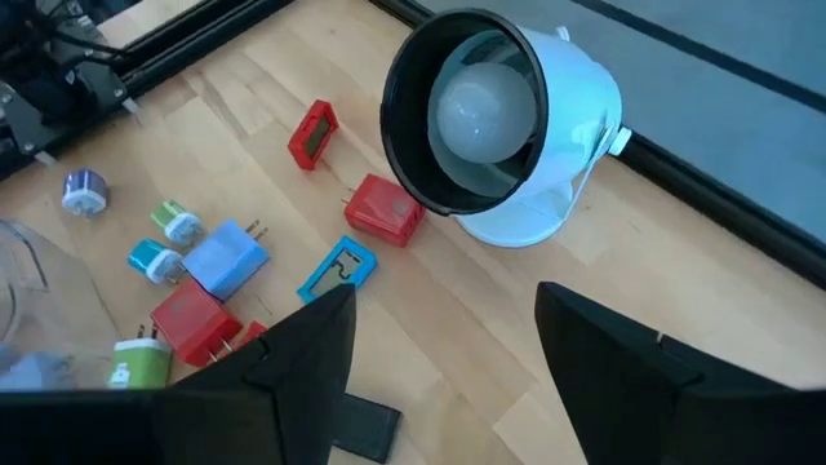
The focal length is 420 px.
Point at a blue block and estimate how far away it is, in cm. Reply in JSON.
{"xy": [227, 257], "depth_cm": 35.3}
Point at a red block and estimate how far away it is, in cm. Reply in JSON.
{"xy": [196, 324], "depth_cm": 32.7}
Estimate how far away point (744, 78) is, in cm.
144.1
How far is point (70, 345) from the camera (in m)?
0.352
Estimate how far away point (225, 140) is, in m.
0.455
